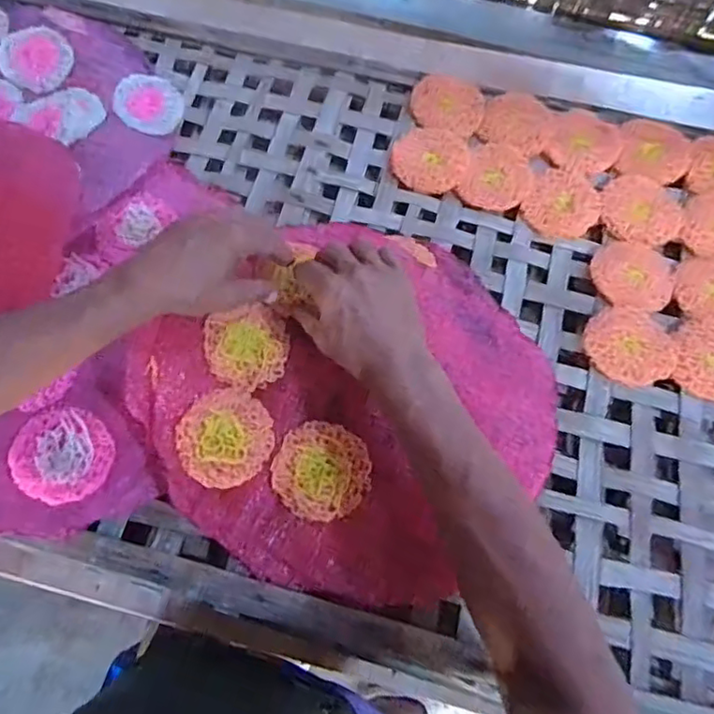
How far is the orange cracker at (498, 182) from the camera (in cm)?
63.8
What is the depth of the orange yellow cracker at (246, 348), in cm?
53.1
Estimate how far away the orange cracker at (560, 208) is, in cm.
63.0
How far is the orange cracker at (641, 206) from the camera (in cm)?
62.9
